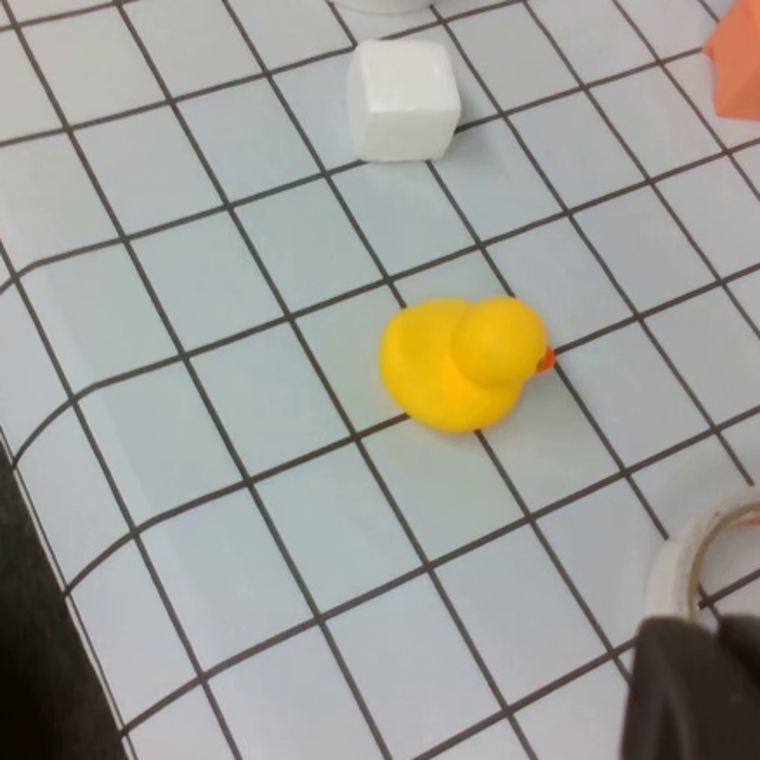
What's the minimum gripper opening that fits around the yellow duck?
=> 6.1 centimetres
what is distance of the tape roll at (x=677, y=568) to the camera
=> 32.7 centimetres
What's the length of the vector from the yellow duck at (x=457, y=360) to the tape roll at (x=677, y=568)?
=> 9.5 centimetres
what depth is the yellow duck at
=> 35.0 centimetres
